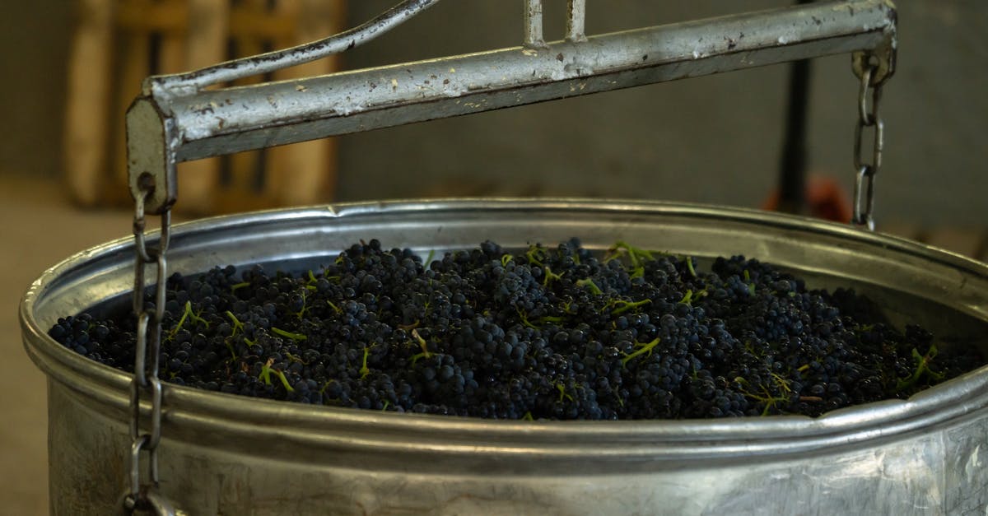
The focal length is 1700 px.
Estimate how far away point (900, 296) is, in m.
2.186
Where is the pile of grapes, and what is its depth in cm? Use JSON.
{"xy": [525, 336], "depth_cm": 185.1}
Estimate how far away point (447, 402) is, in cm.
175.6
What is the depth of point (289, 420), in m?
1.548
